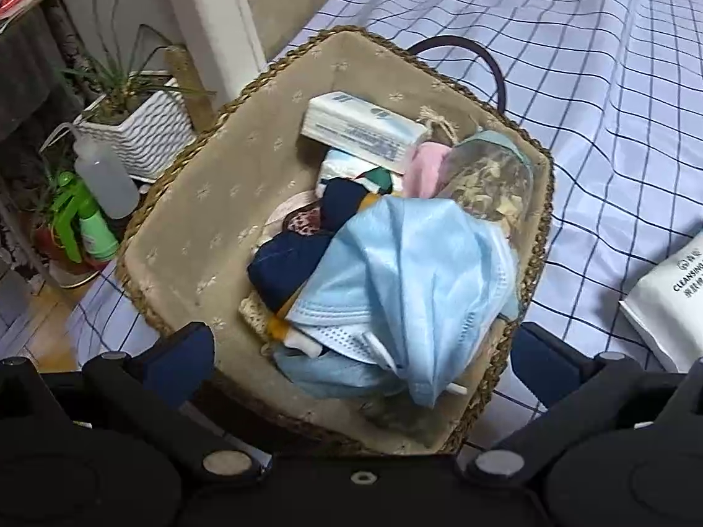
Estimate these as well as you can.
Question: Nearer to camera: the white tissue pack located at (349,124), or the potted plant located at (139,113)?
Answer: white tissue pack

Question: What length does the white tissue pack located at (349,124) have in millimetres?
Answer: 73

